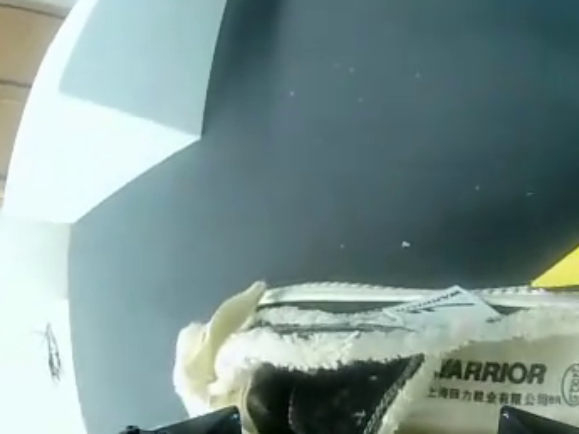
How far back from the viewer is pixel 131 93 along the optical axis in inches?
10.01

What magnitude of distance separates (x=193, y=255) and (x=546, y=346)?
25.8cm

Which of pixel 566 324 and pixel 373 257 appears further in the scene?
pixel 373 257

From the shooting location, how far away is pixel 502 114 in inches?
6.18

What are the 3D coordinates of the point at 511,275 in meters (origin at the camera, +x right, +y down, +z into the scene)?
(0.103, 0.025, 0.141)

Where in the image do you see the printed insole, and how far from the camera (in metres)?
[524,381], 0.105 metres

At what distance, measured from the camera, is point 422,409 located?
0.128 m

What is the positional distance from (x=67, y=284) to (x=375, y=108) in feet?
1.880

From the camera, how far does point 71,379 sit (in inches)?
20.44

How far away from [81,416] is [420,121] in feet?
2.224

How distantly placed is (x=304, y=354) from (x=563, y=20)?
22.5cm

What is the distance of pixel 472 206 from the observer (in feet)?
0.524

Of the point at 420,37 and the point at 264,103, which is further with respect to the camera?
the point at 264,103

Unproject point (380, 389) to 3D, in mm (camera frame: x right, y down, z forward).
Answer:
(28, 56, 102)

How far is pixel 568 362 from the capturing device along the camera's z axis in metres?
0.094

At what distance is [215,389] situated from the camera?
0.446ft

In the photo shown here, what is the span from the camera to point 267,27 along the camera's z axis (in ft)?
0.944

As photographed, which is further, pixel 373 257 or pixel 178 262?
pixel 178 262
